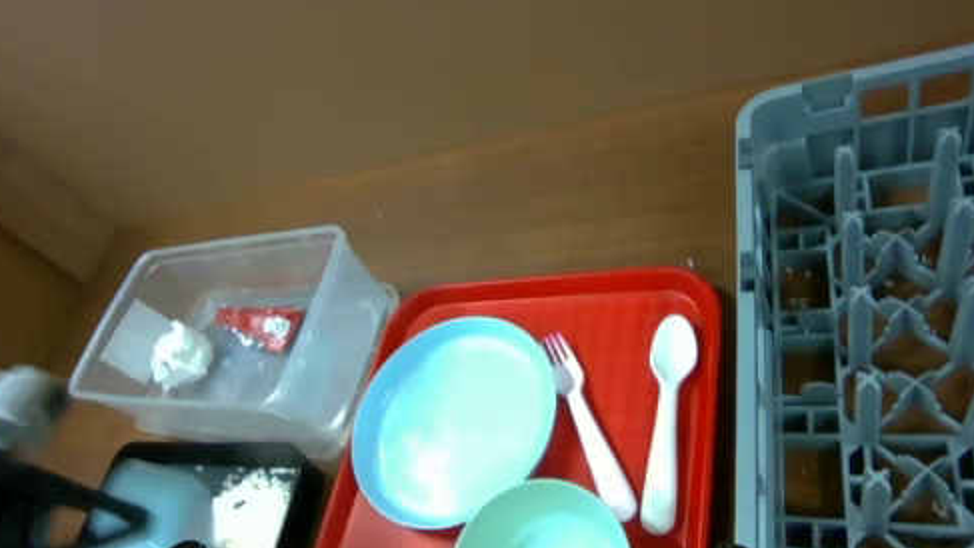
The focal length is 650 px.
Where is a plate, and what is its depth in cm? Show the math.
Location: (455, 421)
Edges: (361, 484), (545, 354)
Apparent span = sqrt((545 - 361)^2 + (484 - 354)^2) = 225 px
Physical span ≈ 18.5 cm
Distance from the camera = focal length * physical span / apparent span = 650 * 18.5 / 225 = 53.4 cm
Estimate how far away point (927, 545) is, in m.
0.344
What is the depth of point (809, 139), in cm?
45.5
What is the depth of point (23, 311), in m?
0.940
